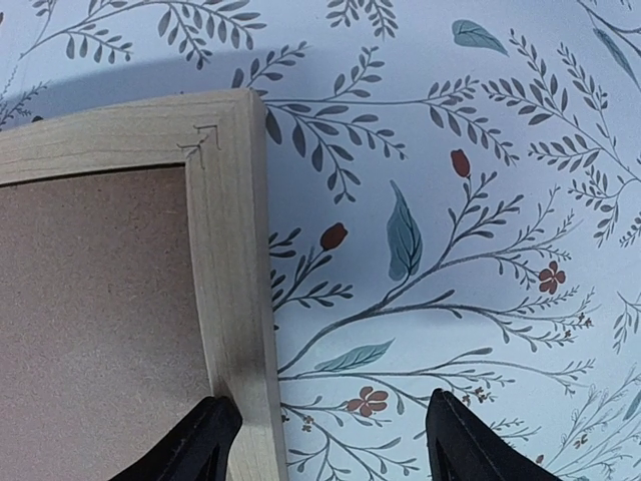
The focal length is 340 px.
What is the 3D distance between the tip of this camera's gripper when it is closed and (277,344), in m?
0.034

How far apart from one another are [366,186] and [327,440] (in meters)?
0.105

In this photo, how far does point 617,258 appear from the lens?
0.119 m

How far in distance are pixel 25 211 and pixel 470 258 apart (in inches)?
6.61

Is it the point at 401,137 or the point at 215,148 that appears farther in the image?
the point at 401,137

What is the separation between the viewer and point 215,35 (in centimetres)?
9.7

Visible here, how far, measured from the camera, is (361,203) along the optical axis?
0.110 metres

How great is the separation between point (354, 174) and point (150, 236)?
0.068 m

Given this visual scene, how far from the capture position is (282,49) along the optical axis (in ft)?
0.326

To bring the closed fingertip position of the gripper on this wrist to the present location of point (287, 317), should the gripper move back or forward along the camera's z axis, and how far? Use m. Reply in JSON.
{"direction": "forward", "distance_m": 0.023}

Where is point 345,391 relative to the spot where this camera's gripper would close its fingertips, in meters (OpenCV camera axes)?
(0.007, 0.007, 0.030)

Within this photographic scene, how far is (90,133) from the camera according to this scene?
0.249ft

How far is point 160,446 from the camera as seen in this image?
6.2 centimetres

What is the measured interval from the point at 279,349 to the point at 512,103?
12.4 centimetres

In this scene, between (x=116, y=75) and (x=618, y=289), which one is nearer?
(x=116, y=75)

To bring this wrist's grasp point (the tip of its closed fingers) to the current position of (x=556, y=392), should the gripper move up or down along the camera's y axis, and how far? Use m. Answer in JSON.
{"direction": "down", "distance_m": 0.024}

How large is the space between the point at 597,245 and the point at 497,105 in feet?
0.256

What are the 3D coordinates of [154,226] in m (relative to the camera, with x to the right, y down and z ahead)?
(-0.052, -0.004, 0.098)

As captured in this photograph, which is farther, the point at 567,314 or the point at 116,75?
the point at 567,314

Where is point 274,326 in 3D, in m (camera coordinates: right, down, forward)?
(-0.017, 0.031, 0.117)

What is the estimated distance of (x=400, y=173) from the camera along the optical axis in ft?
0.356

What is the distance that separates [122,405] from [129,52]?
0.138 m

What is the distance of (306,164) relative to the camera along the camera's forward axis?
0.107m

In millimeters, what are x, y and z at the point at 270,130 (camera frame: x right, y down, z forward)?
(-16, -34, 104)

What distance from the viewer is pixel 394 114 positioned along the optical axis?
105mm
